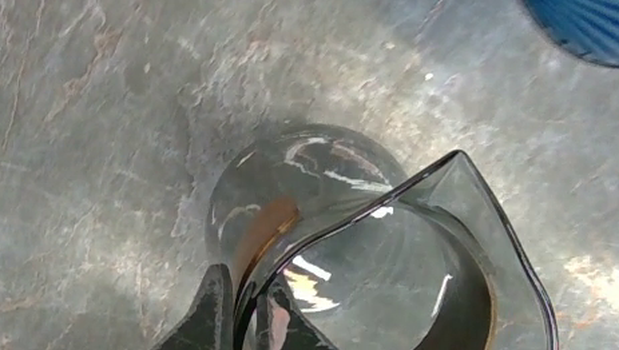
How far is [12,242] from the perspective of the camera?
25.1 centimetres

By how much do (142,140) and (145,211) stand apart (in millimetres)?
33

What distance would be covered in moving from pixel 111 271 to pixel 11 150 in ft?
0.232

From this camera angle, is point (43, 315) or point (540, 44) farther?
point (540, 44)

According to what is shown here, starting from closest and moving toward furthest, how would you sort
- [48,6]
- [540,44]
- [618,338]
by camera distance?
1. [48,6]
2. [540,44]
3. [618,338]

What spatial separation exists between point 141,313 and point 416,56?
177 mm

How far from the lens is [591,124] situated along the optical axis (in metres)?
0.300

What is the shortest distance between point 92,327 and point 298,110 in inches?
5.59

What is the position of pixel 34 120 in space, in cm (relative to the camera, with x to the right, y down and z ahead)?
(-12.1, -2.4, 24.5)

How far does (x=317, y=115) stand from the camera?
270 mm

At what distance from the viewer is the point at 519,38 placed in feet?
0.934

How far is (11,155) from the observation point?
24.5 centimetres

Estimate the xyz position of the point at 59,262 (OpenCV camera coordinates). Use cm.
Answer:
(-11.6, 4.0, 25.6)

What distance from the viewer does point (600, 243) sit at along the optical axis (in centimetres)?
31.2

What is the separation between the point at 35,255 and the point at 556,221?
0.256m

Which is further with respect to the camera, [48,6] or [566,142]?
[566,142]

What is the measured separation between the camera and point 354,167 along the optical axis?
0.899 ft

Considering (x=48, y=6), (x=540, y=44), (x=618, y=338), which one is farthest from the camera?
(x=618, y=338)

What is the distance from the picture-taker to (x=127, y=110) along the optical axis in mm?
252

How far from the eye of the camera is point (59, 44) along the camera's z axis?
24.2cm

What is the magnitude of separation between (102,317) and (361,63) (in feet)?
0.558

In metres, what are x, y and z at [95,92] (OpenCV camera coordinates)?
(-0.094, -0.036, 0.248)

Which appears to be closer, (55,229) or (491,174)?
(55,229)
